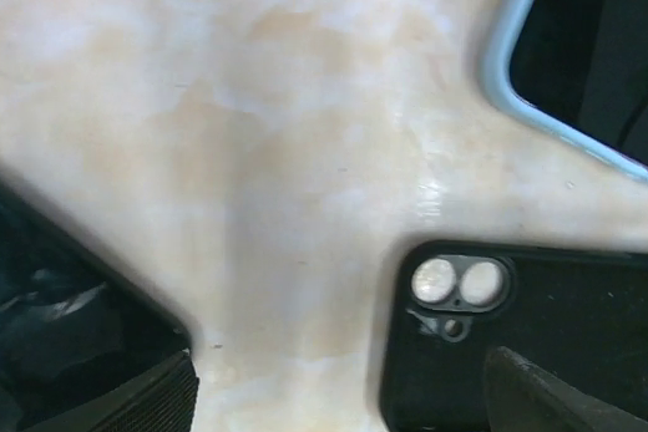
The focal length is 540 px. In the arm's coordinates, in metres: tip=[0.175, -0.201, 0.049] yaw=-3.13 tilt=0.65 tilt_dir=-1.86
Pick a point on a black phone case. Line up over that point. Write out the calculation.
Black phone case: at (628, 321)
Where the gripper would land: (316, 319)
Error right in the image: about 0.121 m
Error up in the image: about -0.006 m
Image right, in the arm's axes = (cos(yaw), sin(yaw)) = (cos(-3.13), sin(-3.13)) = (-1.000, -0.012)
Image up, in the arm's axes = (-sin(yaw), cos(yaw)) = (0.012, -1.000)
Move = error right * image right + error up * image up = 0.121 * (-1.000, -0.012) + (-0.006) * (0.012, -1.000) = (-0.121, 0.005) m
Goal = tip + move = (0.175, -0.201) + (-0.121, 0.005) = (0.054, -0.196) m
Length of the move = sqrt((-0.121)^2 + 0.005^2) = 0.121 m
Lined up already (within 0.02 m)? 0.121 >= 0.02, so no
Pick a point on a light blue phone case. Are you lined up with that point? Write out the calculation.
Light blue phone case: at (499, 91)
Where the gripper would land: (316, 319)
Error right in the image: about 0.054 m
Error up in the image: about 0.074 m
Image right, in the arm's axes = (cos(yaw), sin(yaw)) = (cos(-3.13), sin(-3.13)) = (-1.000, -0.012)
Image up, in the arm's axes = (-sin(yaw), cos(yaw)) = (0.012, -1.000)
Move = error right * image right + error up * image up = 0.054 * (-1.000, -0.012) + 0.074 * (0.012, -1.000) = (-0.053, -0.075) m
Goal = tip + move = (0.175, -0.201) + (-0.053, -0.075) = (0.122, -0.276) m
Length of the move = sqrt((-0.053)^2 + (-0.075)^2) = 0.092 m
Lined up (within 0.02 m)? 0.092 >= 0.02, so no
